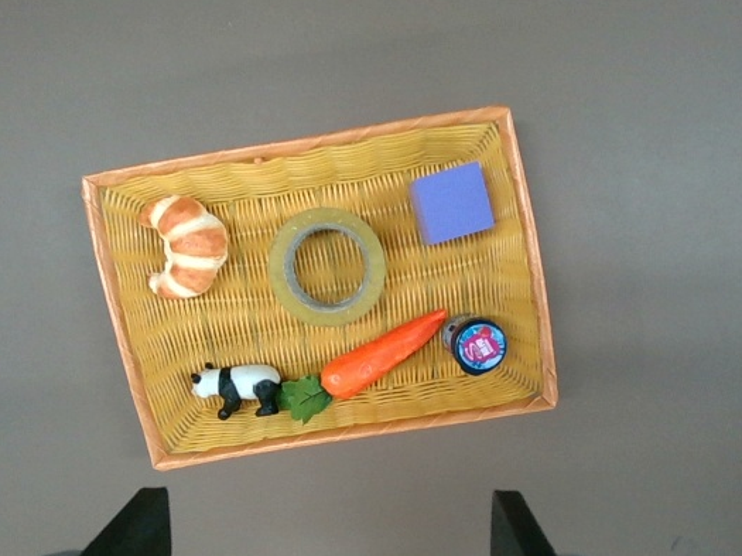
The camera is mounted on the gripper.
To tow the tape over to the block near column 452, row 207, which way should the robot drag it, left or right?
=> Right.
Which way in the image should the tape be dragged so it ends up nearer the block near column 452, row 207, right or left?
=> Right.
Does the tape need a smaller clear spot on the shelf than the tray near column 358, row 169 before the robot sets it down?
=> Yes.
